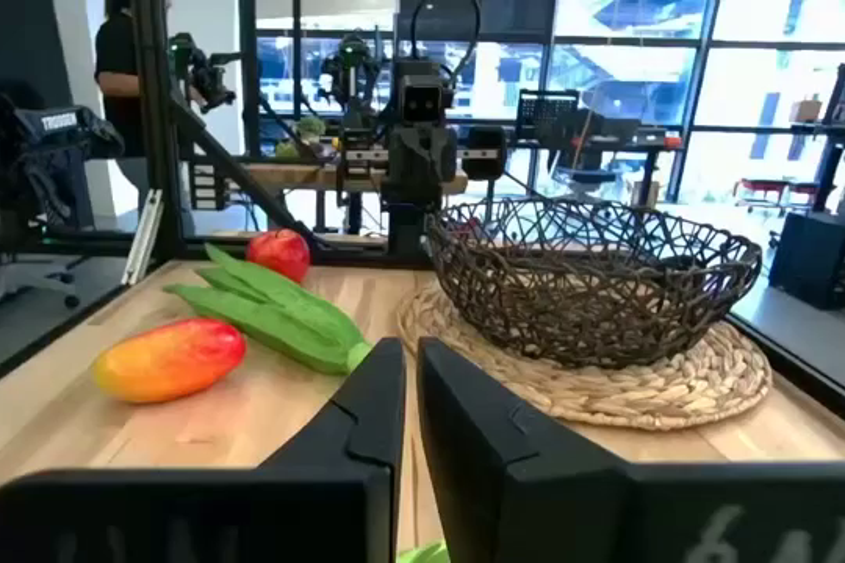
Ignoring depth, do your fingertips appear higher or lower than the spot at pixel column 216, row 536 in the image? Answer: higher
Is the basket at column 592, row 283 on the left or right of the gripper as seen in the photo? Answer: right
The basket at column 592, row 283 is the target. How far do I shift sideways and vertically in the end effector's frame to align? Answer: right by 0.16 m, down by 0.09 m
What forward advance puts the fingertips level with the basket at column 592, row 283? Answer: around 0.29 m
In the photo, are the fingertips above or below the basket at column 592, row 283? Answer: below
